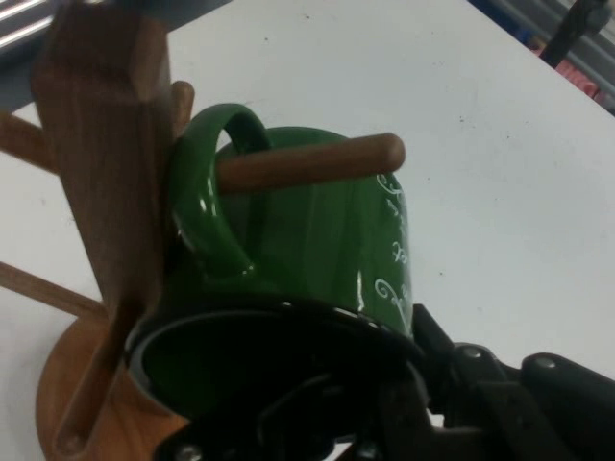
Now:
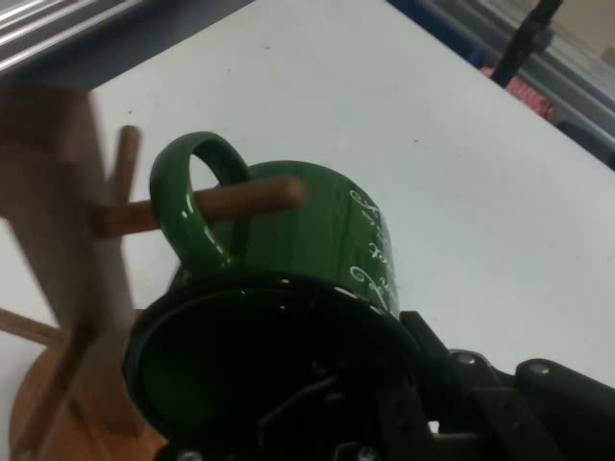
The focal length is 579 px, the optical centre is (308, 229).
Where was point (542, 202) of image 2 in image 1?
[593, 190]
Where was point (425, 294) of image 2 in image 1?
[468, 282]
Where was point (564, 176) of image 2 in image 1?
out of view
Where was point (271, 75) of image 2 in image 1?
[312, 46]
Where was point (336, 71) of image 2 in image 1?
[380, 45]
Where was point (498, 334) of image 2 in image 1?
[544, 328]
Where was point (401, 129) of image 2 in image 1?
[446, 108]
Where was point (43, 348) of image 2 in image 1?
[74, 318]
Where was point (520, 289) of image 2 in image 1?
[568, 281]
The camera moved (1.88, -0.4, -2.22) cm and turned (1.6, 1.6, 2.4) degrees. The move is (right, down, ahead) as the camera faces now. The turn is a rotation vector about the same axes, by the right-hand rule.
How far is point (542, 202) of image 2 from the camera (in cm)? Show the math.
In image 1: (593, 190)
Lens distortion: small
Without the rotation = (593, 190) rotated by (-1.6, -1.6, -2.4) degrees = (571, 195)
Parallax in x = 571 - 542 = 29 px
Pixels from centre = 571 - 308 = 263 px
Depth = (focal length · move right - pixels from centre · move ahead) / parallax = (579 · 1.88 - 263 · (-2.22)) / 29 = (1088.52 - (-583.86)) / 29 = 1672.38 / 29 = 57.7 cm
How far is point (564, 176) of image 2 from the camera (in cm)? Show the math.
In image 1: out of view, so can't triangulate
Estimated depth ≈ 59.8 cm
